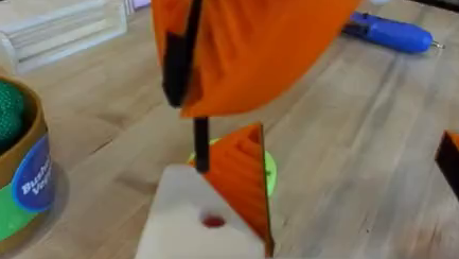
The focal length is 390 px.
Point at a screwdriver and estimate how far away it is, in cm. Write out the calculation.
Location: (403, 36)
Edge pixels: (390, 48), (397, 21)
Size in pixels = sqrt((397 - 390)^2 + (48 - 21)^2) = 28 px
Actual size: about 4.6 cm
Distance = focal length * actual size / size in pixels = 390 * 4.6 / 28 = 64.1 cm
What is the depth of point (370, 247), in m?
0.342
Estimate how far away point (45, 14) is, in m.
0.532
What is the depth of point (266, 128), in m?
0.461
